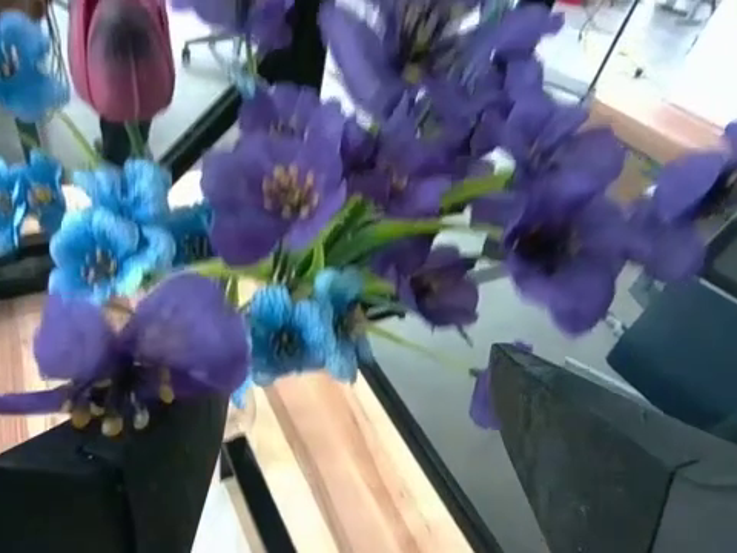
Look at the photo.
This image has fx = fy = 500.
[request] What is the Euclidean distance between point (521, 463) and point (94, 234) in metres?
[reply] 0.128 metres
[request] Can you estimate how far point (671, 22) is from point (604, 504) in metres?
[reply] 4.699 metres
[request] Who's closer to the camera, point (562, 447) or point (671, 22)?
[reply] point (562, 447)
[request] Report the depth value at point (679, 449). I need it in metres.
[reply] 0.067 metres
[request] depth from camera for point (604, 504)
I need it in metres.
[reply] 0.075 metres
[request] Looking at this photo, what's the depth of point (700, 383) in metres?
[reply] 1.115 metres
